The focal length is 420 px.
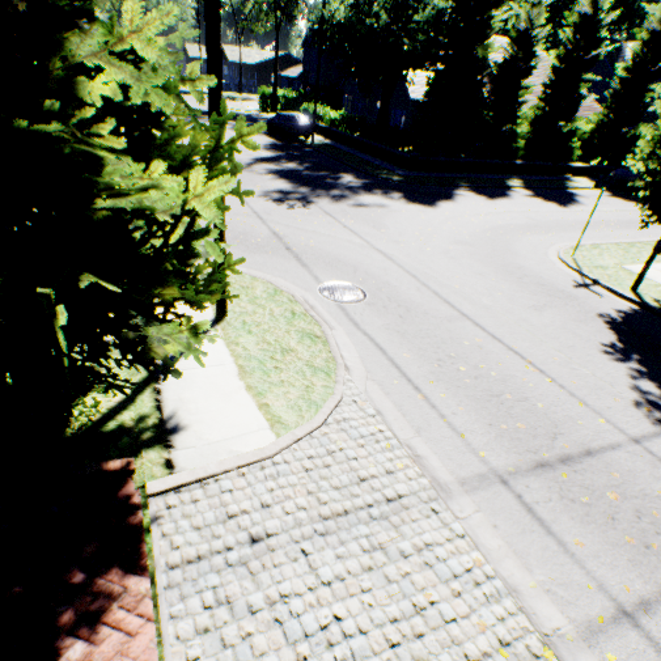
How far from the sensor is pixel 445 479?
536 centimetres

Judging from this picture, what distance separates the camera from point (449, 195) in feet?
69.2

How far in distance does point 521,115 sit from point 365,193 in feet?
63.4

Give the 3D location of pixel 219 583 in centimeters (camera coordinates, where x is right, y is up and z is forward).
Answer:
(-109, -247, 386)

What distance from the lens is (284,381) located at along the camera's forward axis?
665cm

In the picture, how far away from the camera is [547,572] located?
4.40 m

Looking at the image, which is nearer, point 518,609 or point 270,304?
point 518,609

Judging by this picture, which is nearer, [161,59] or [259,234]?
[161,59]

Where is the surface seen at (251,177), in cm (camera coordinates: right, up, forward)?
(-363, 693, 1972)

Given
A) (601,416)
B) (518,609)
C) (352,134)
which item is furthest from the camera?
(352,134)

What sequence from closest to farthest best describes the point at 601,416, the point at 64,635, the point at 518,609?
the point at 64,635 → the point at 518,609 → the point at 601,416

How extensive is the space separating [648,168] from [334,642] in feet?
43.7

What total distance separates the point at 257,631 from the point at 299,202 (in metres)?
15.4

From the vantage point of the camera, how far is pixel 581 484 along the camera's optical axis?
560 cm

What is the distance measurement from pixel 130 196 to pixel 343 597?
409 centimetres

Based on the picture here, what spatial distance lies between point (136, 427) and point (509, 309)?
28.4 ft

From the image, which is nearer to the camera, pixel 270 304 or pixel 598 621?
pixel 598 621

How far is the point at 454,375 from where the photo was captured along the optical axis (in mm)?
7557

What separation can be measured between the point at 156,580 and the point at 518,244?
15037 millimetres

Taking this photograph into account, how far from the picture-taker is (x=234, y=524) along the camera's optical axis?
4.42 meters

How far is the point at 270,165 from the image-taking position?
74.6ft

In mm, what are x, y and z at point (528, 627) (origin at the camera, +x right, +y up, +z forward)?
(1898, -2862, 3870)

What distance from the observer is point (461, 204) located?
19.6 m
